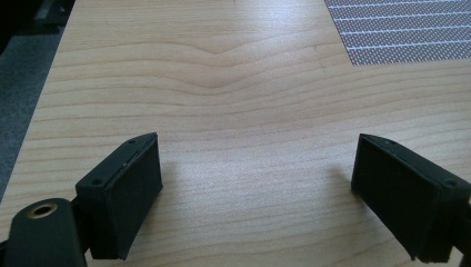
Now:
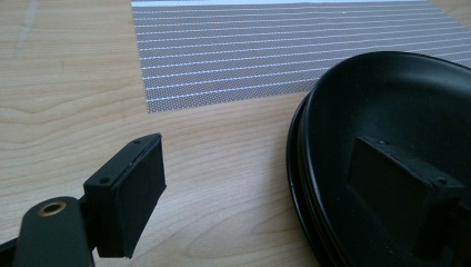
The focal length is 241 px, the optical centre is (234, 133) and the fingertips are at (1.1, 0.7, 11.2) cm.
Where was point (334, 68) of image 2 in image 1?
out of view
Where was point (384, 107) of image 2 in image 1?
out of view
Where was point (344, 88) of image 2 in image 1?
out of view
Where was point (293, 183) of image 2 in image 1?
out of view
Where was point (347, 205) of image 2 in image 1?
out of view
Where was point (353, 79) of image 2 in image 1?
out of view
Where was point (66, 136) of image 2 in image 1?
[258, 84]
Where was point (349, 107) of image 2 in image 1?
out of view
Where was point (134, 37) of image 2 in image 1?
out of view
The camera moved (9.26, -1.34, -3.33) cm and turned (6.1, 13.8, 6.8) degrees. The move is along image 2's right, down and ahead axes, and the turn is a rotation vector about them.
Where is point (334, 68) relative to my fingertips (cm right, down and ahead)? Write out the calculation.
In image 1: out of view, so can't triangulate
Depth ≈ 16.5 cm
Right of the camera = (x - centre x) × depth / focal length = (334 - 234) × 16.5 / 241 = 6.8 cm
Down from the camera = (y - centre y) × depth / focal length = (68 - 133) × 16.5 / 241 = -4.5 cm
From the fingertips = (right, down, depth) - fingertips = (6.8, -4.5, 16.5) - (1.1, 0.7, 11.2) = (5.7, -5.2, 5.3) cm
Between the fingers? no
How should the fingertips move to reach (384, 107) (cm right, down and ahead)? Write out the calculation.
In image 1: out of view, so can't triangulate
Depth ≈ 18.7 cm
Right of the camera ≈ 11.8 cm
Down from the camera ≈ -2.0 cm
From the fingertips = (right, down, depth) - fingertips = (11.8, -2.0, 18.7) - (1.1, 0.7, 11.2) = (10.7, -2.7, 7.5) cm
Between the fingers? no
